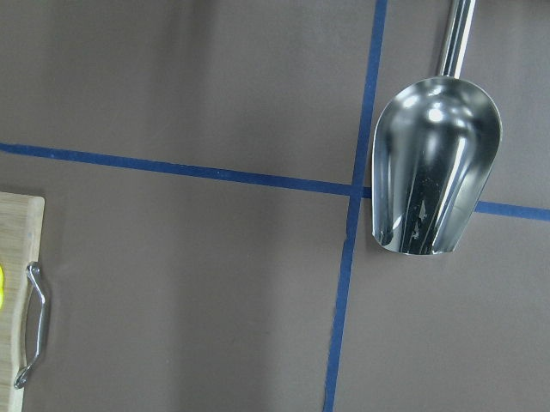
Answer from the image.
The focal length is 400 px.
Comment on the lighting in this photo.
Rather dim, with soft shadows.
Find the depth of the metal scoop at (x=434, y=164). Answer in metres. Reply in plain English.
It's 0.324 m away.
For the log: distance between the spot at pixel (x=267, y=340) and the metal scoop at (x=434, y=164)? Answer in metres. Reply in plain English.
~0.212 m
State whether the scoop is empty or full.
The scoop is empty.
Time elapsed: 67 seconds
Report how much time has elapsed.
67 seconds have elapsed.
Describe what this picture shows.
A shiny metal scoop lies on a grey surface marked with crossing blue lines, with part of a light wooden object with a metal handle at the left edge.
